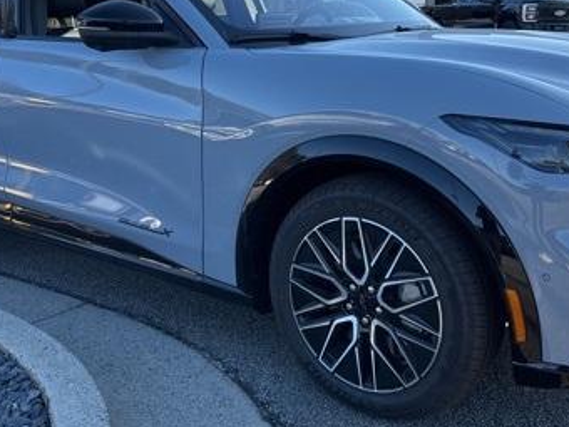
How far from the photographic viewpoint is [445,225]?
2452 mm

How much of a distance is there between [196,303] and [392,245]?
1560 millimetres

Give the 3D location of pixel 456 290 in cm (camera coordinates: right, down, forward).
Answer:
(54, 24, 243)

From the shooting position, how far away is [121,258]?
3356 millimetres

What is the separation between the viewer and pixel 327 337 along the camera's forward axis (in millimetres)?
2850

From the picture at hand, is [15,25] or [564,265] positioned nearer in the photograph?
[564,265]

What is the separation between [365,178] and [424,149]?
0.94 feet

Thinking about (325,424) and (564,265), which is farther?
(325,424)

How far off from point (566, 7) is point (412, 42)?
1641 centimetres

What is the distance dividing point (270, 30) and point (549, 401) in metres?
1.78

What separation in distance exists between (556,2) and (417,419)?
16.8 metres

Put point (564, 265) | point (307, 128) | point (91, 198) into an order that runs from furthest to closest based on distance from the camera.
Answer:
point (91, 198)
point (307, 128)
point (564, 265)

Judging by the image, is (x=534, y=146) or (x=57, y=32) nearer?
(x=534, y=146)

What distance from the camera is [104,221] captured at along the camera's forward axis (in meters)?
3.33

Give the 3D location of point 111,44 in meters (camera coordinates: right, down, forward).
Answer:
(-0.66, -0.65, 2.97)

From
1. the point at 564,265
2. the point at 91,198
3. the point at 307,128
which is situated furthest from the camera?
the point at 91,198

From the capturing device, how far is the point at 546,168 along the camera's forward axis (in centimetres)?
223

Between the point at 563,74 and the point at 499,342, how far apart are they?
0.90 meters

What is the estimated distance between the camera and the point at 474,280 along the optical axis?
95.4 inches

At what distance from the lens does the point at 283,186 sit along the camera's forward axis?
279 centimetres

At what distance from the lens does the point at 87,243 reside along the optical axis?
347cm

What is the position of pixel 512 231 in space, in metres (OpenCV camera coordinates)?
(0.67, 0.05, 2.28)

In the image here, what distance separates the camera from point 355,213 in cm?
262
